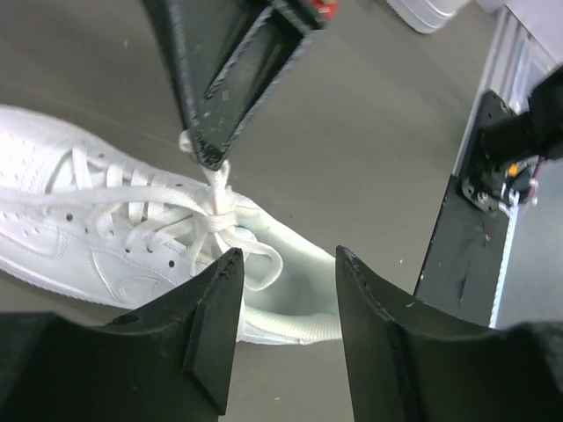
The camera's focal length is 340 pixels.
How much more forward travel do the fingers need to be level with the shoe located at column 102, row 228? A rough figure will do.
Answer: 24 millimetres.
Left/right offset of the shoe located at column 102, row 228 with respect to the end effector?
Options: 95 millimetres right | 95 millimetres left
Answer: 95 millimetres left
